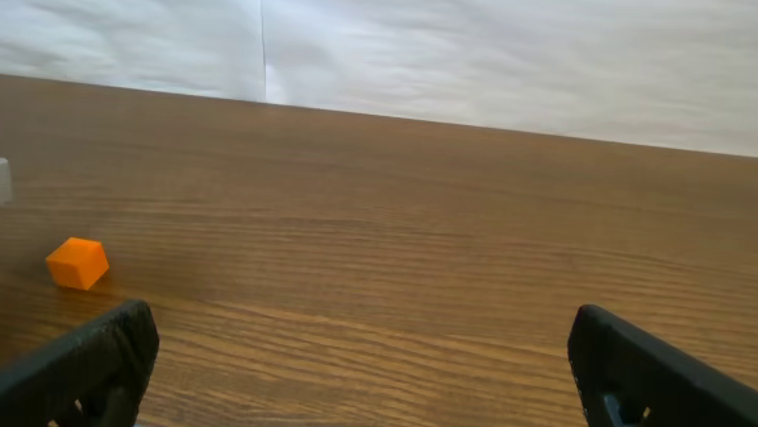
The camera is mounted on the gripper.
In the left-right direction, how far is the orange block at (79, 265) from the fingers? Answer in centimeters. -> From here, 21.6 cm to the left.
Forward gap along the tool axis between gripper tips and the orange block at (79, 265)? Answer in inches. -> 5.8 in.
